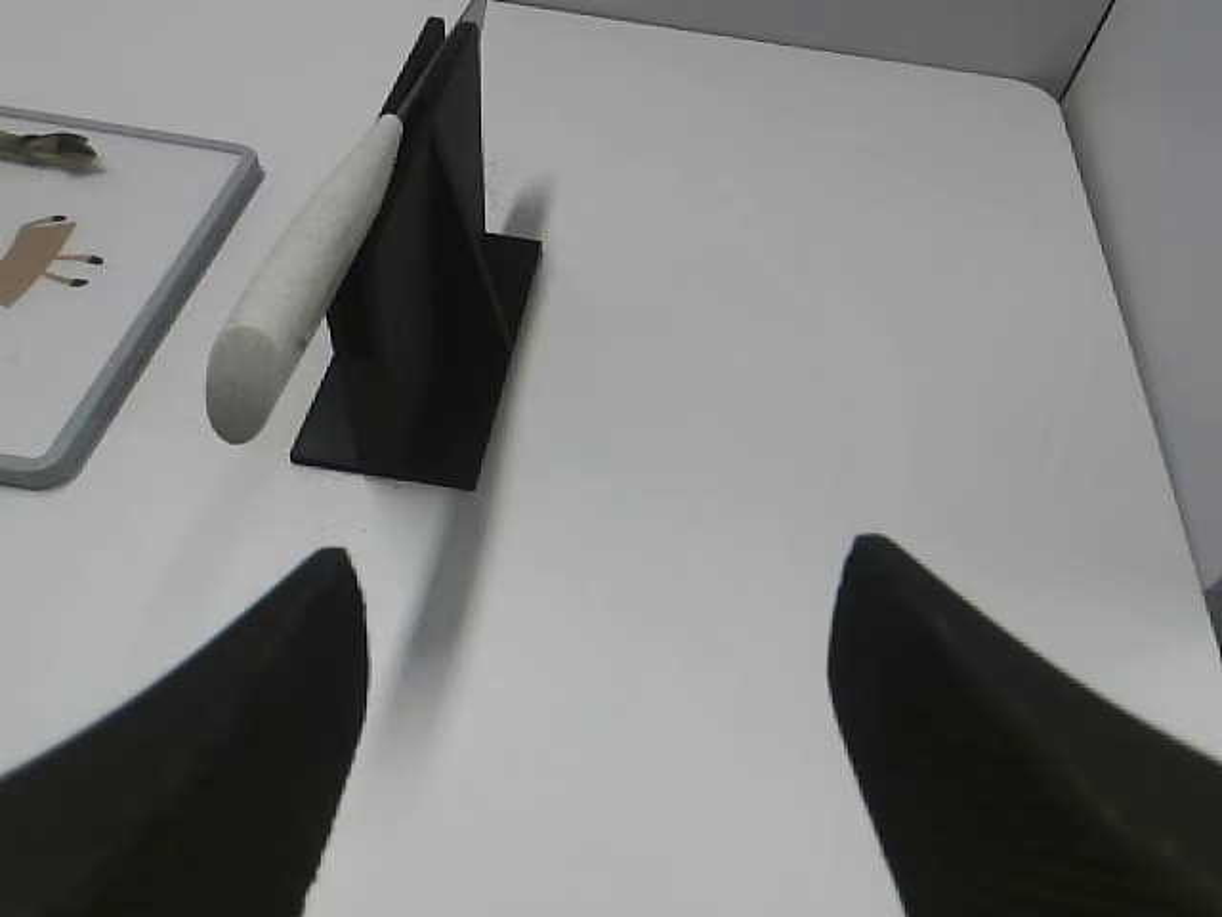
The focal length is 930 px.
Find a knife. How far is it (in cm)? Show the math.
Location: (306, 266)
Edge pixels: (298, 212), (361, 247)
Size in pixels = √((361 - 298)² + (247 - 212)²) = 72 px
Actual size ≈ 2.0 cm
Depth = focal length × actual size / size in pixels = 930 × 2.0 / 72 = 25.8 cm
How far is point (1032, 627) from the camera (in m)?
0.374
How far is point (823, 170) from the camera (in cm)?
55.2
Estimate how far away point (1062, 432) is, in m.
0.440
